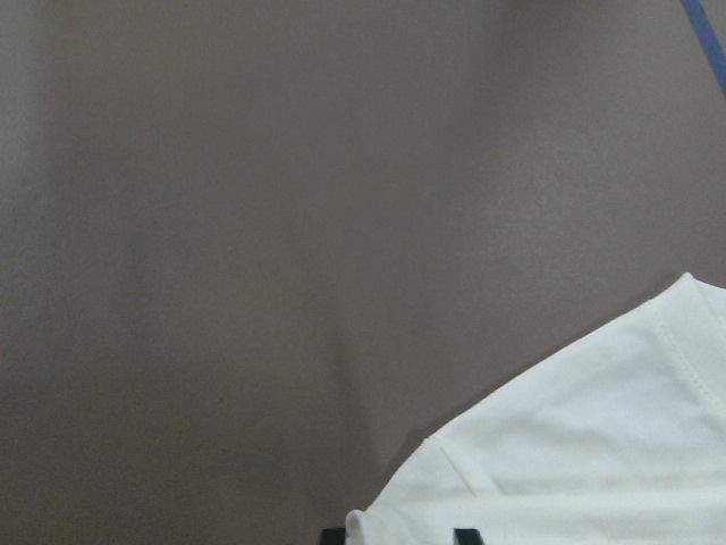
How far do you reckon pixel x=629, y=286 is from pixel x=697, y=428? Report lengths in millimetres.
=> approximately 62 millimeters
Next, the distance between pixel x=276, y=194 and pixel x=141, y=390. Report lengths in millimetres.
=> approximately 105 millimeters
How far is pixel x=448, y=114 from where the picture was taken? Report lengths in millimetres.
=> approximately 264 millimeters
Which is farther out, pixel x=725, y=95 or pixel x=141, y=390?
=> pixel x=725, y=95
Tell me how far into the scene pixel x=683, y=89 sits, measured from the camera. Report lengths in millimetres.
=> approximately 266 millimeters
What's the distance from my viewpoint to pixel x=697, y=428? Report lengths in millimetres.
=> approximately 207 millimeters
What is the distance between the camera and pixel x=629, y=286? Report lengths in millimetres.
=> approximately 230 millimeters
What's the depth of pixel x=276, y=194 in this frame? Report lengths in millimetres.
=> approximately 251 millimeters
